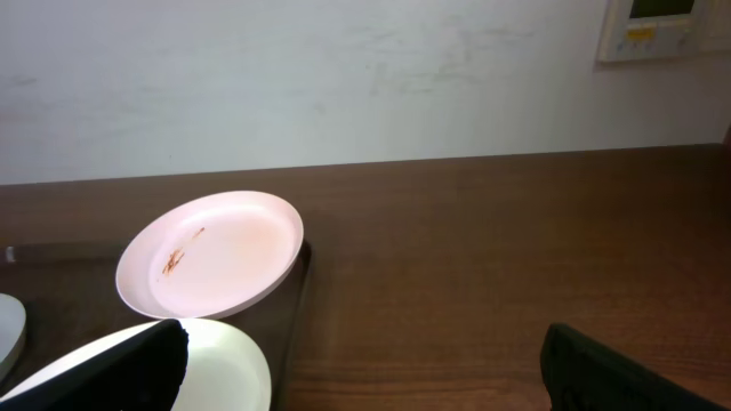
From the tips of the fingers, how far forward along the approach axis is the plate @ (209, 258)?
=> I'd say 26.5 cm.
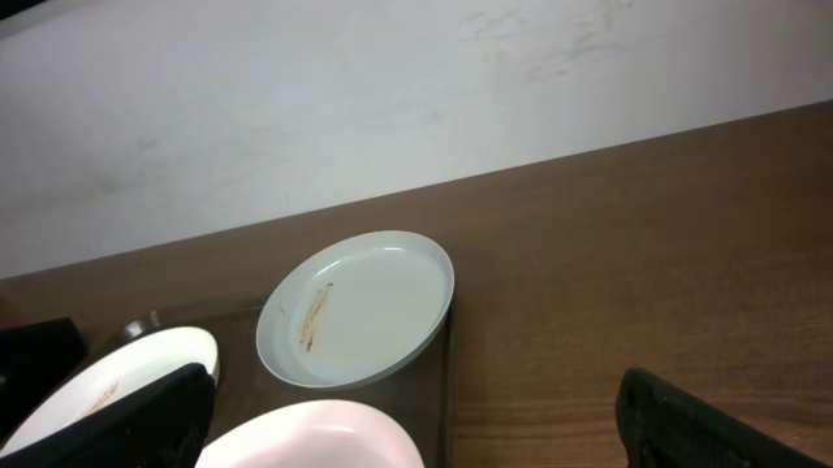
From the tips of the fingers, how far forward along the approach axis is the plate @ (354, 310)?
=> I'd say 26.2 cm.
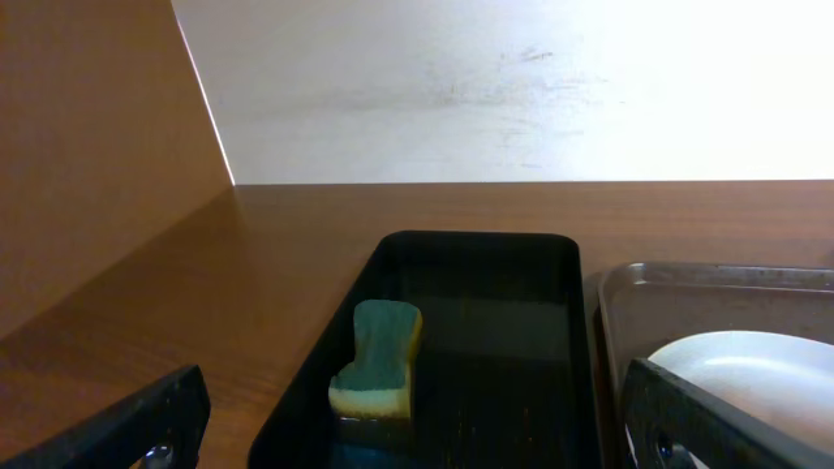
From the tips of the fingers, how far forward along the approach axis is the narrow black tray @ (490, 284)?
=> I'd say 27.3 cm.
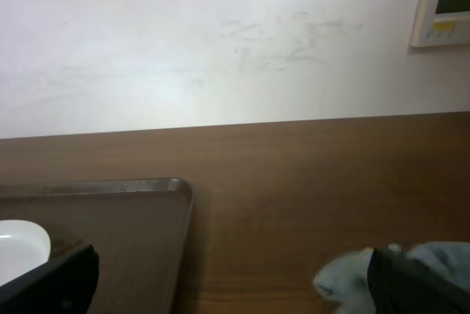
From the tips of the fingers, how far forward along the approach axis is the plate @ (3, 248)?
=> I'd say 18.9 cm.
